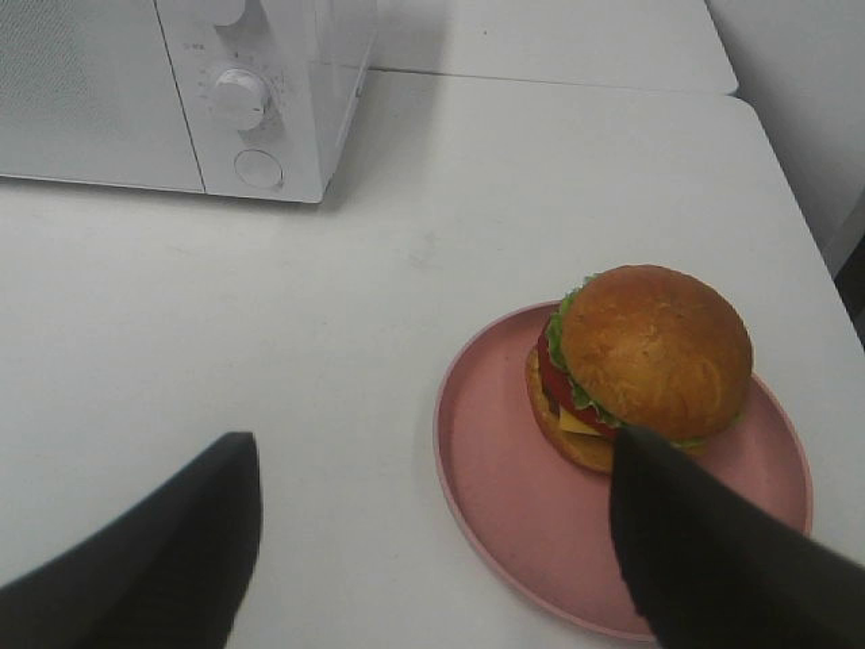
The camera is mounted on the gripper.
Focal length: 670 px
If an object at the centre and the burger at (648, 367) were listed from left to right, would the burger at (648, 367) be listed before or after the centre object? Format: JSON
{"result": "after"}

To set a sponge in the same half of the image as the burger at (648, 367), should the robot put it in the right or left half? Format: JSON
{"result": "right"}

